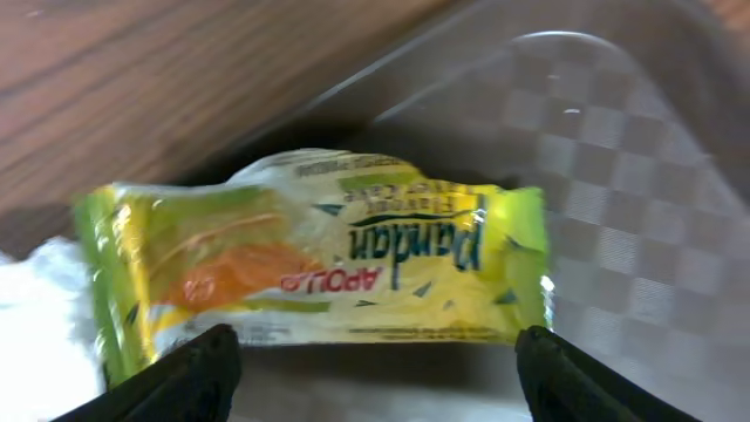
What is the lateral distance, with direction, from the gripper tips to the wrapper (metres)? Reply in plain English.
The lateral offset of the wrapper from the gripper fingertips is 0.011 m to the left.
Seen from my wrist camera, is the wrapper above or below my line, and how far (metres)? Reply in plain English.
The gripper-frame vertical offset from the gripper line to the wrapper comes out to 0.017 m up.
